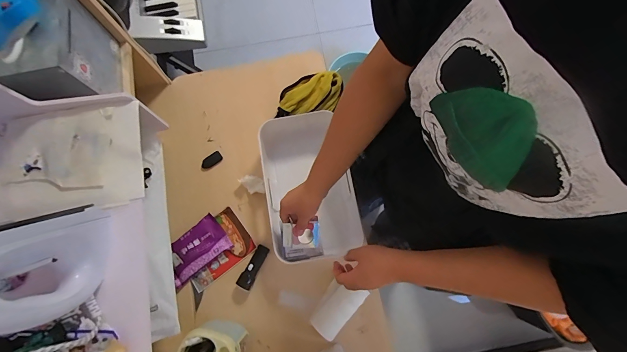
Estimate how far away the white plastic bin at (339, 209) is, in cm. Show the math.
Edge pixels: (297, 114), (321, 257)
Real size ≈ 31.2 cm
Size in pixels = sqrt((321 - 297)^2 + (257 - 114)^2) = 145 px
Focal length ≈ 300 px
Depth = focal length * real size / size in pixels = 300 * 31.2 / 145 = 64.6 cm
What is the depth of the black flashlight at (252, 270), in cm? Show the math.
Edge pixels: (266, 247), (241, 288)
Real size ≈ 10.3 cm
Size in pixels = sqrt((266 - 241)^2 + (288 - 247)^2) = 48 px
Depth = focal length * real size / size in pixels = 300 * 10.3 / 48 = 64.4 cm
